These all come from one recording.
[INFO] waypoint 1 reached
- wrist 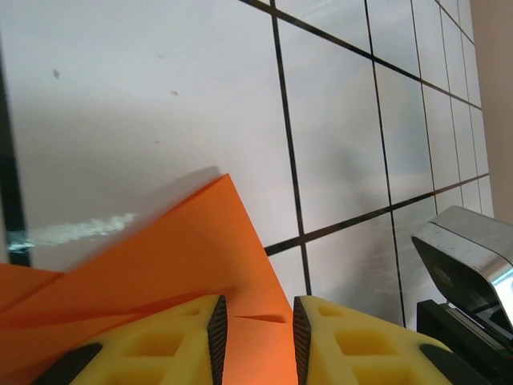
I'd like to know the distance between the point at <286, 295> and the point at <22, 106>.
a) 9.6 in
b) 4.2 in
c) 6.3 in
b) 4.2 in
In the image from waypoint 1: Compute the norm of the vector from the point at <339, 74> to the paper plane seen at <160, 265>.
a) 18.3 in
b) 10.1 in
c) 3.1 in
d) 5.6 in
d) 5.6 in
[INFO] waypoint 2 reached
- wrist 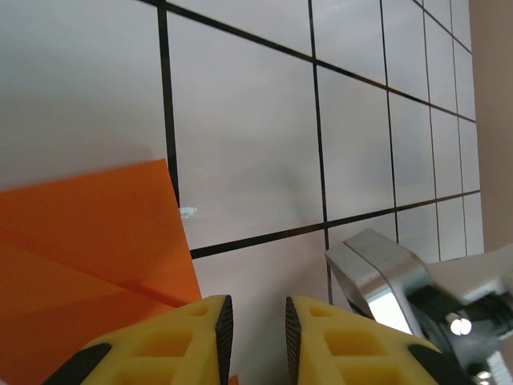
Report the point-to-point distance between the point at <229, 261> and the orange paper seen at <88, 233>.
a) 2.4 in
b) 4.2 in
a) 2.4 in
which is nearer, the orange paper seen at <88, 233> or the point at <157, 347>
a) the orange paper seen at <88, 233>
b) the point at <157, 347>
b) the point at <157, 347>
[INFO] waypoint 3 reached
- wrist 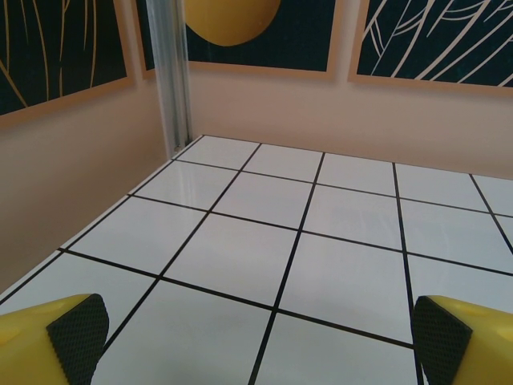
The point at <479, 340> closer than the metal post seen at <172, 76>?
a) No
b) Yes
b) Yes
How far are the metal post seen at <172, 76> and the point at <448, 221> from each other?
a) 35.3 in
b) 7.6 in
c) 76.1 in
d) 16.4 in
d) 16.4 in
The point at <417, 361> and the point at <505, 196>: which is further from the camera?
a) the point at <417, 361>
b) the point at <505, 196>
b) the point at <505, 196>
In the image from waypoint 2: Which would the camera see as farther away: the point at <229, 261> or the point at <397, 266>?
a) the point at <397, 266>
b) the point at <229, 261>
b) the point at <229, 261>
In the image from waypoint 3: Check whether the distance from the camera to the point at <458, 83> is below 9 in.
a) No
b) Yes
a) No
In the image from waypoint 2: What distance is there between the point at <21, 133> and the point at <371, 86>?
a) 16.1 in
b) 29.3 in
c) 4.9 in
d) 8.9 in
d) 8.9 in
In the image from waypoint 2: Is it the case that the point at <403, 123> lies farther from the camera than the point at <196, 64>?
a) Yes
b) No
a) Yes
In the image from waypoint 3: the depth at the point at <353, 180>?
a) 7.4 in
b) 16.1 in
b) 16.1 in
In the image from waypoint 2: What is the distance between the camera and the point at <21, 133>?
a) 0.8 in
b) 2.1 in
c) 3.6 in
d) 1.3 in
c) 3.6 in
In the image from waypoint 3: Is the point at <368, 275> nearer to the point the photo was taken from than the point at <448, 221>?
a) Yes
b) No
a) Yes
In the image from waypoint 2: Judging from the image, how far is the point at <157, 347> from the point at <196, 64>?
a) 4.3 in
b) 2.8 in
a) 4.3 in
